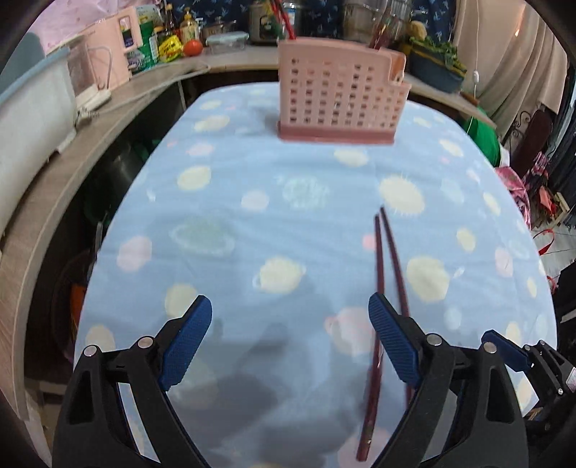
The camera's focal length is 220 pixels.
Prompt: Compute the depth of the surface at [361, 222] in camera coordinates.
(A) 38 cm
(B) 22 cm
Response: (B) 22 cm

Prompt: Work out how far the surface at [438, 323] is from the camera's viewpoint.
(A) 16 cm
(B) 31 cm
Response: (A) 16 cm

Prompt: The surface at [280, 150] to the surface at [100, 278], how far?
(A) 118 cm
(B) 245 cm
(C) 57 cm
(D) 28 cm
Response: (D) 28 cm

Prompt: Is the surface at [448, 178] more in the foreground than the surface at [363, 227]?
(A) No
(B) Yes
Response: (A) No

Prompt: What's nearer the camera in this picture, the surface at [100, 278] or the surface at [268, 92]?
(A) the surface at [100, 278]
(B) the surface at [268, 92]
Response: (A) the surface at [100, 278]

